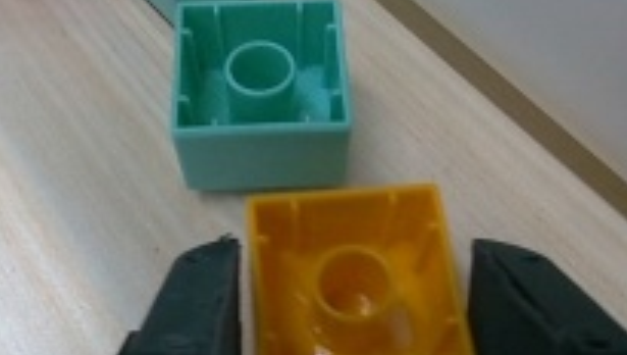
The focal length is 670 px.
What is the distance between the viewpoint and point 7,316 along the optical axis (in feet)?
0.392

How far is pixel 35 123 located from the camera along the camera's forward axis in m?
0.143

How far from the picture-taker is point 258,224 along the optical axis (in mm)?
94

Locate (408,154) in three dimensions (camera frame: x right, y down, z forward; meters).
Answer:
(0.020, -0.004, 0.141)

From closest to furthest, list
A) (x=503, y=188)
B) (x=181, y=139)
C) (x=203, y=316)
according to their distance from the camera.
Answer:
(x=203, y=316) → (x=181, y=139) → (x=503, y=188)

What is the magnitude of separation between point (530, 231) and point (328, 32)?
0.055 metres

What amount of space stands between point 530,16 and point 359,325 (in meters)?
0.068

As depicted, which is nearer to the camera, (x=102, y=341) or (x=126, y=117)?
(x=102, y=341)

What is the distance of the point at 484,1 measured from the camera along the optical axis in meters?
0.131

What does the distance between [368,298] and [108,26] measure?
0.100 metres

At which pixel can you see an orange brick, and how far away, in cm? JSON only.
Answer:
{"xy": [356, 289], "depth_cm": 9.6}

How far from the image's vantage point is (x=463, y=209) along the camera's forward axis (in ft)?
0.439

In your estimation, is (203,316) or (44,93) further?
(44,93)

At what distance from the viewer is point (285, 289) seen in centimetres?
9.6

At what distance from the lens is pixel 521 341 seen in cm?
7.9

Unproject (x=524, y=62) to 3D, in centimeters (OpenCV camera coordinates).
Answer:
(4.0, -2.2, 13.1)

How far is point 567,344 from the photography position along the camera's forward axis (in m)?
0.071

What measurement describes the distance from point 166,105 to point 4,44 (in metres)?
0.043
